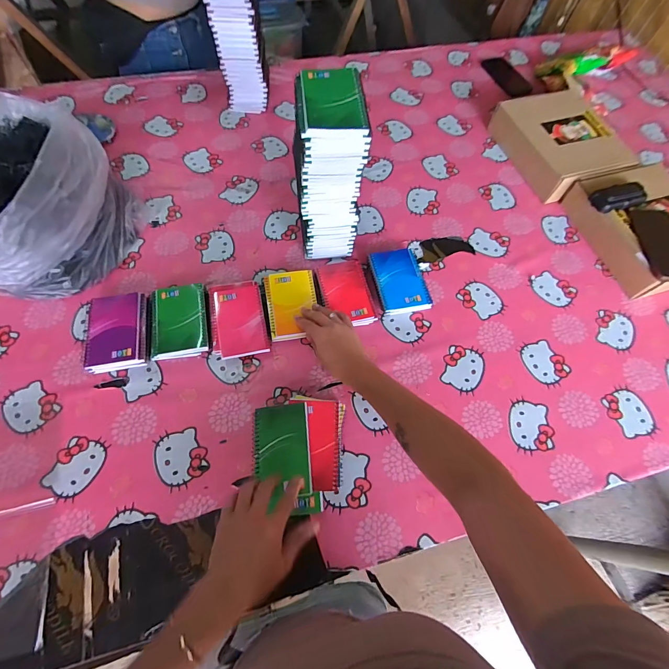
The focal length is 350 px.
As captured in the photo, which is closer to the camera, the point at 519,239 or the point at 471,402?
the point at 471,402

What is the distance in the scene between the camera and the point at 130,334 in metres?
0.59

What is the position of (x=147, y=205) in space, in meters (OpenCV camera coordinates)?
(-0.392, -0.271, 0.736)

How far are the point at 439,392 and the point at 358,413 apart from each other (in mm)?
145

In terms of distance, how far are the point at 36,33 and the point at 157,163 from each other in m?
1.71

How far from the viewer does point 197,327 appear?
0.62 metres

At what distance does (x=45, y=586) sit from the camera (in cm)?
46.5

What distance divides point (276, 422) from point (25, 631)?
39.7 centimetres

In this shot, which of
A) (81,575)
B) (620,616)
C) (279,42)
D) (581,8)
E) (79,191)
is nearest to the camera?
(620,616)

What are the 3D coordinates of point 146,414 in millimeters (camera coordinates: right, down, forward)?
(-303, 129, 565)

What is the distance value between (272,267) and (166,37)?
0.85 meters

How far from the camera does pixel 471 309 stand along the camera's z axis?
2.244 feet

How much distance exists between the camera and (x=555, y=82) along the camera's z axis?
96.5 cm

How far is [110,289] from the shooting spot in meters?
0.66

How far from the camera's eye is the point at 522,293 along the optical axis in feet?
2.31

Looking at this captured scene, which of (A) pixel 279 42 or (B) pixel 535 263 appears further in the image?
(A) pixel 279 42

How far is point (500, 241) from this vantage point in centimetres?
76.1

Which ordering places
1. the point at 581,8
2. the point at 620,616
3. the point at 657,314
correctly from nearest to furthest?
the point at 620,616
the point at 657,314
the point at 581,8

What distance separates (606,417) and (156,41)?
4.714 ft

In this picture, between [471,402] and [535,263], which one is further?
[535,263]

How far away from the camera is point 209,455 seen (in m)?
0.54

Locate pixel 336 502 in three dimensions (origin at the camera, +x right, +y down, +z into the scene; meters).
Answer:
(0.003, 0.251, 0.522)

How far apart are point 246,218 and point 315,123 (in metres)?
0.34
